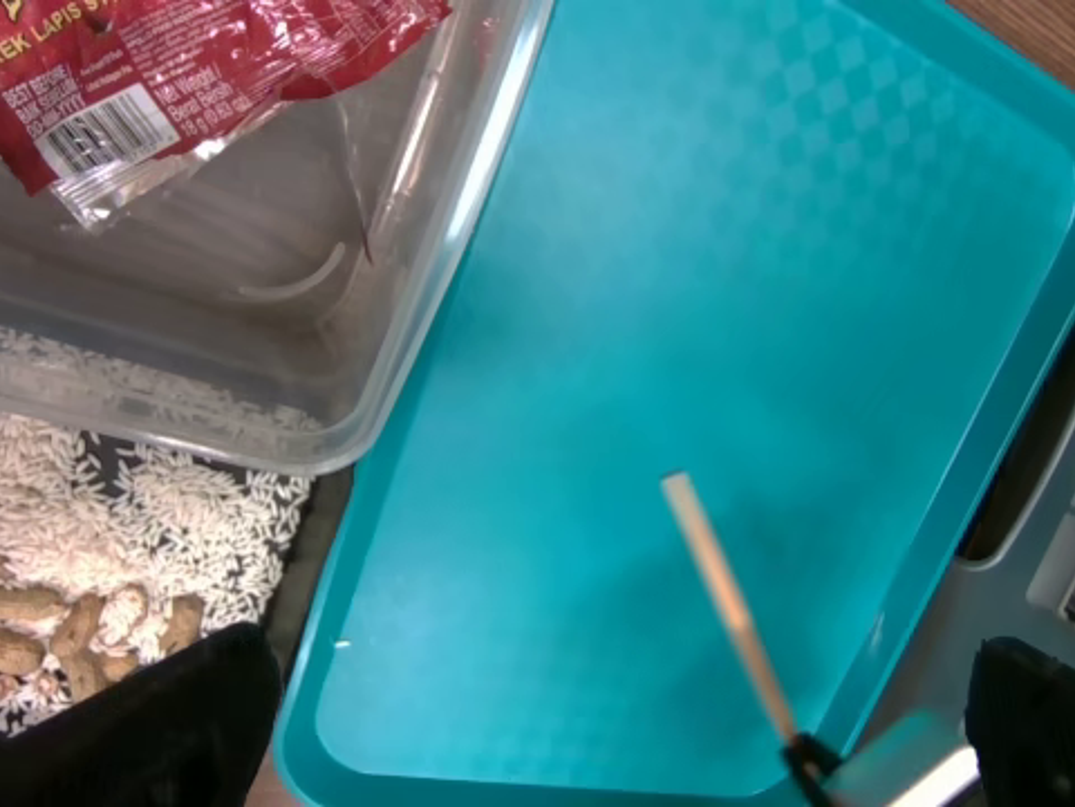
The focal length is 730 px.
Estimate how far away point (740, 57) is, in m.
0.283
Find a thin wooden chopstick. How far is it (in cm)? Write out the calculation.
Location: (679, 492)
Opposite edges: (672, 476), (792, 740)
Size in pixels = sqrt((792 - 672)**2 + (740 - 476)**2) = 290 px
True size ~ 12.9 cm
Distance from the camera = focal length * true size / size in pixels = 730 * 12.9 / 290 = 32.5 cm
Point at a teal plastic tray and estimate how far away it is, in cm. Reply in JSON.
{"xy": [793, 236], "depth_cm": 31.5}
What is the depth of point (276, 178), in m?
0.246
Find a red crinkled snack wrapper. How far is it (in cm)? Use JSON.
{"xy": [88, 81], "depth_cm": 19.6}
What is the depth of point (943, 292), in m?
0.349
